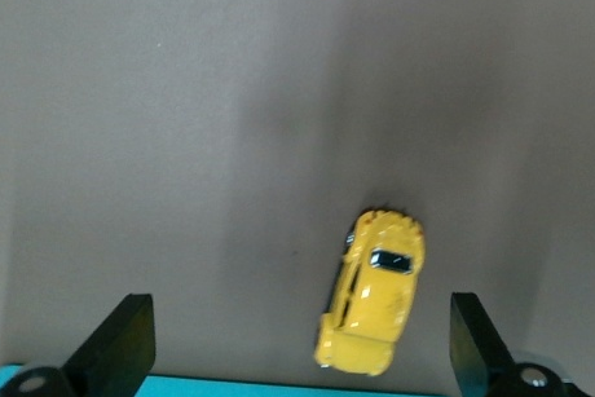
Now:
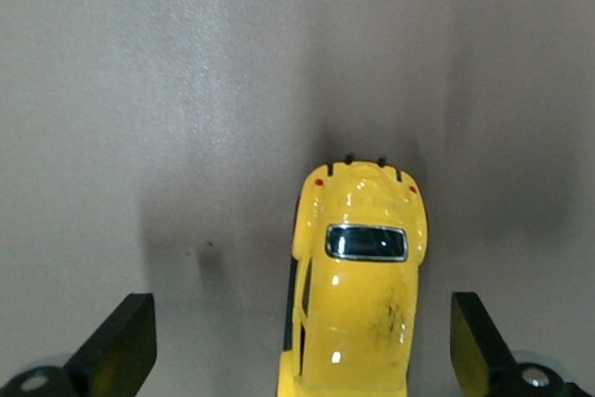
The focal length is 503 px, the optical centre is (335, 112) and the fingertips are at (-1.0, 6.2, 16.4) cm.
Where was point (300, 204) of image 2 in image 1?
[355, 232]
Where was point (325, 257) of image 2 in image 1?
[368, 266]
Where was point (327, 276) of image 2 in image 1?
[368, 276]
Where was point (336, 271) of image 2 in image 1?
[373, 274]
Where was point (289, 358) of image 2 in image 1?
[329, 317]
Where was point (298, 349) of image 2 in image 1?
[340, 313]
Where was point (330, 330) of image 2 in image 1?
[364, 306]
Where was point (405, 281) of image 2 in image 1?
[409, 284]
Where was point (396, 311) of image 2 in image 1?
[401, 300]
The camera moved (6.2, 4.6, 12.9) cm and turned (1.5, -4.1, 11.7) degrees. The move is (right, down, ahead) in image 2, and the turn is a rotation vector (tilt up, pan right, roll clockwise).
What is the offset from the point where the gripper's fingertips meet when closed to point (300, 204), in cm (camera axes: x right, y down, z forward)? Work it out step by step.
Match in image 1: (355, 232)
Lens distortion: small
Corrected for the turn = (355, 232) rotated by (-1.5, 4.1, -11.7) degrees = (417, 236)
Parallax in x = 417 - 300 = 117 px
Pixels from centre = 417 - 335 = 82 px
Depth = (focal length * move right - pixels from centre * move ahead) / parallax = (503 * 6.2 - 82 * 12.9) / 117 = (3118.6 - 1057.8) / 117 = 2060.8 / 117 = 17.6 cm
Right of the camera = (x - centre x) * depth / focal length = (300 - 335) * 17.6 / 503 = -1.2 cm
Down from the camera = (y - centre y) * depth / focal length = (204 - 112) * 17.6 / 503 = 3.2 cm
From the fingertips = (right, down, depth) - fingertips = (-1.2, 3.2, 17.6) - (-1.0, 6.2, 16.4) = (-0.2, -3.0, 1.2) cm
Between the fingers? no
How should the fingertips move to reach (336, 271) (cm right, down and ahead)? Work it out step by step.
Match in image 1: (373, 274)
Lens distortion: small
Corrected for the turn = (373, 274) rotated by (-1.5, 4.1, -11.7) degrees = (444, 275)
Parallax in x = 444 - 336 = 108 px
Pixels from centre = 444 - 335 = 109 px
Depth = (focal length * move right - pixels from centre * move ahead) / parallax = (503 * 6.2 - 109 * 12.9) / 108 = (3118.6 - 1406.1) / 108 = 1712.5 / 108 = 15.9 cm
Right of the camera = (x - centre x) * depth / focal length = (336 - 335) * 15.9 / 503 = 0.0 cm
Down from the camera = (y - centre y) * depth / focal length = (271 - 112) * 15.9 / 503 = 5.0 cm
From the fingertips = (right, down, depth) - fingertips = (0.0, 5.0, 15.9) - (-1.0, 6.2, 16.4) = (1.0, -1.2, -0.5) cm
Between the fingers? maybe
